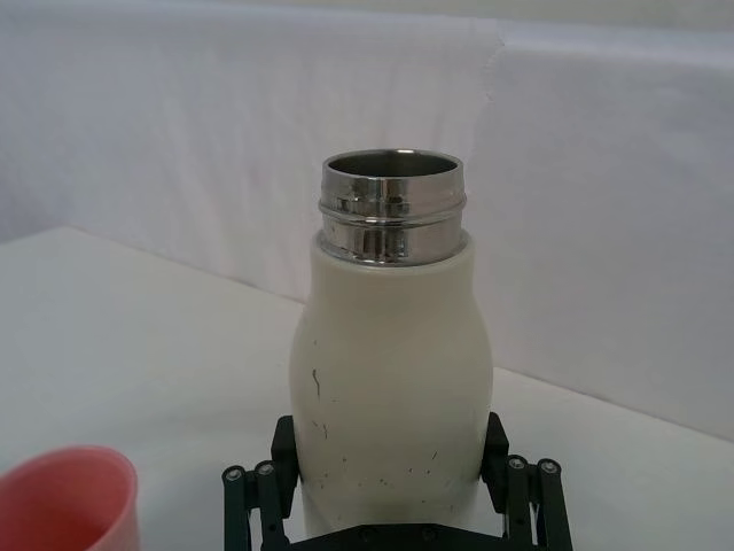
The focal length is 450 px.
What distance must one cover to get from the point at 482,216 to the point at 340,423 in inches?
11.83

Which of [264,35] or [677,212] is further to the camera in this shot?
[264,35]

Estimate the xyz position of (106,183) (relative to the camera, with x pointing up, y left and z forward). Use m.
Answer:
(0.130, 0.346, 0.586)

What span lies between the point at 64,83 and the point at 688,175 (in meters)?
0.657

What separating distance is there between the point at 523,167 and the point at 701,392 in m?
0.241

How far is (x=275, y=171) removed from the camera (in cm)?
46.5

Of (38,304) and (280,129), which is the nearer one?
(280,129)

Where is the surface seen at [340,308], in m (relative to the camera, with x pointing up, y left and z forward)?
(-0.007, 0.008, 0.119)

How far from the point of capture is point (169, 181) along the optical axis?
537 millimetres

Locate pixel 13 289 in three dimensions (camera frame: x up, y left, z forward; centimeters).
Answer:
(-0.8, 41.0, 51.3)

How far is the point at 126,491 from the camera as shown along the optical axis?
211 millimetres

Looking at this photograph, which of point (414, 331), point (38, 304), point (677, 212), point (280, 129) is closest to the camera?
point (414, 331)

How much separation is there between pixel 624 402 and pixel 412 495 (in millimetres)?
351

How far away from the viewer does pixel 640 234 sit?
13.56 inches

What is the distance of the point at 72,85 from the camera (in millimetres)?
536

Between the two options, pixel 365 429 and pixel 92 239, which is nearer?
pixel 365 429

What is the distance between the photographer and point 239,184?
493 millimetres

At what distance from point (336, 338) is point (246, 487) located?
0.207 ft

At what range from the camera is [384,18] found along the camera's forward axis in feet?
1.197

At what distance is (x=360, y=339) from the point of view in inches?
4.70

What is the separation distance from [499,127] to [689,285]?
0.190 m

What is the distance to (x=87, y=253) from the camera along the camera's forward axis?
60.9 cm

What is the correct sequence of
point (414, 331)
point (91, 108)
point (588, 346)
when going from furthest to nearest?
point (91, 108)
point (588, 346)
point (414, 331)
